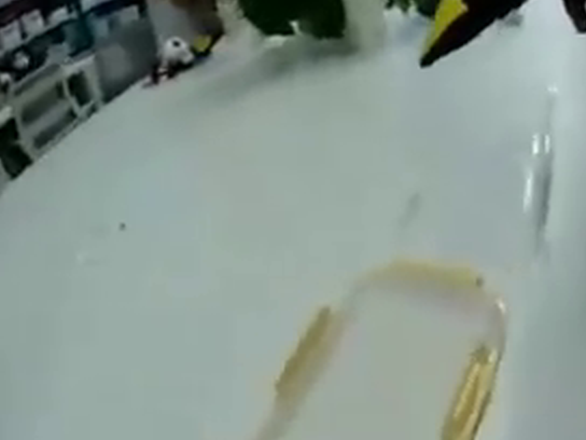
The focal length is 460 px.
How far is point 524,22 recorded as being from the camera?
82.8cm

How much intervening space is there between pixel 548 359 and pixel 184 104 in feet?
2.500

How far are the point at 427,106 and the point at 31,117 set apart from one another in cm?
265.1

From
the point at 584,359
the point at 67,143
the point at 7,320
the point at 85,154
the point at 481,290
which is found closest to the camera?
the point at 584,359

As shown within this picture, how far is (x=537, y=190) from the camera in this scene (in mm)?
354

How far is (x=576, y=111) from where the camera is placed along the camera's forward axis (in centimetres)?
46.0

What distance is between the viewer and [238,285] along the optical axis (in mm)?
358

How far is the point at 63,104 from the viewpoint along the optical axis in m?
2.634

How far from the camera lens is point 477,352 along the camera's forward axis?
209mm

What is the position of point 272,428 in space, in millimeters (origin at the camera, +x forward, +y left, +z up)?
(244, 15, -118)

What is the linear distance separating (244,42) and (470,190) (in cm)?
97.9

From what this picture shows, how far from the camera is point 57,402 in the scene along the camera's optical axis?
31.7 cm

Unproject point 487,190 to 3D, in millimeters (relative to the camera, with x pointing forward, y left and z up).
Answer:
(370, -166, 29)

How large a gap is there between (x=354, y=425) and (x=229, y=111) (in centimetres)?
57.9

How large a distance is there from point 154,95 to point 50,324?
694mm

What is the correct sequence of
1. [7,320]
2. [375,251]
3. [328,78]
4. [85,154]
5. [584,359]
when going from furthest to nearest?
[85,154] > [328,78] > [7,320] > [375,251] > [584,359]

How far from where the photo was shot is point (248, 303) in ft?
1.110

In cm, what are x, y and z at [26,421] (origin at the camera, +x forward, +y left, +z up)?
(31.0, 23.3, -14.9)

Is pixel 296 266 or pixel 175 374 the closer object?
pixel 175 374

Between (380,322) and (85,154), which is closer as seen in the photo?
(380,322)

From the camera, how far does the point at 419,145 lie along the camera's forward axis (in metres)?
0.463

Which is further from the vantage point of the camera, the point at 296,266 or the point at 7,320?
the point at 7,320

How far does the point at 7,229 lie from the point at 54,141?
2203mm
